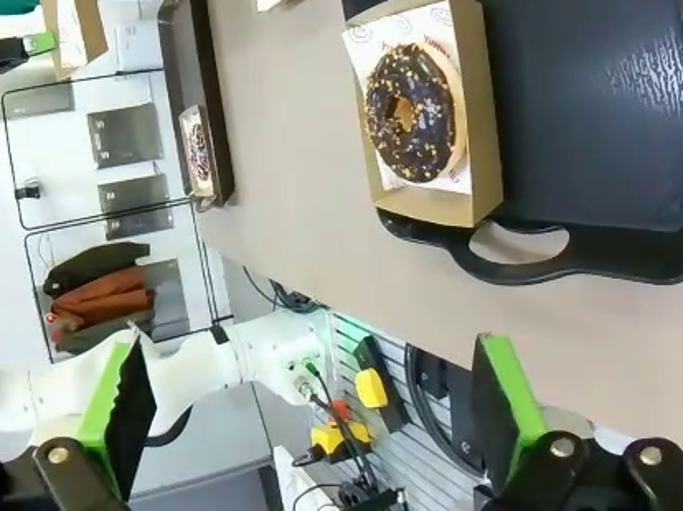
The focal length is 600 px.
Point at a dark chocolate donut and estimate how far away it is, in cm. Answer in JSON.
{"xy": [411, 114], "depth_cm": 38.9}
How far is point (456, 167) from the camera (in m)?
0.369
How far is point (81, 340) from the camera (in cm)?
397.7
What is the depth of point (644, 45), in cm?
24.9
